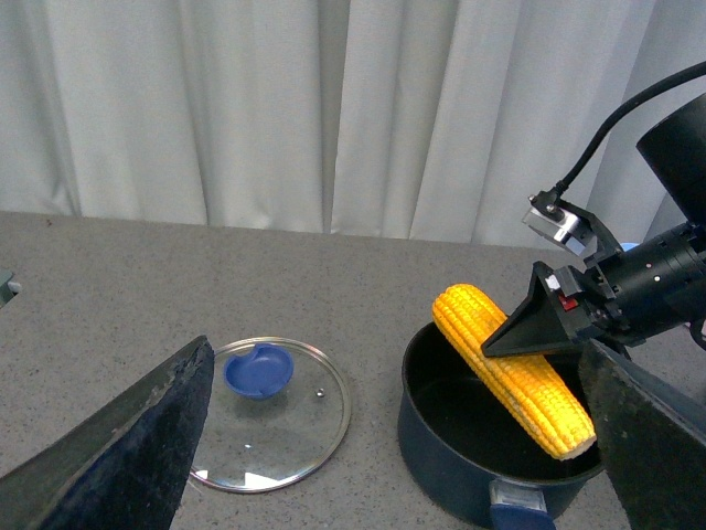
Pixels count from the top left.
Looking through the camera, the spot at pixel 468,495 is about 12.5 inches away.
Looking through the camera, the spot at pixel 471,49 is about 21.1 inches away.
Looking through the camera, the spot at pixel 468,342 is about 13.2 inches away.
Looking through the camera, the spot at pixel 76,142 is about 25.0 inches away.
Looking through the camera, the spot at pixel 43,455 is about 2.5 inches away.
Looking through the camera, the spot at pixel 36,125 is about 24.9 inches away.
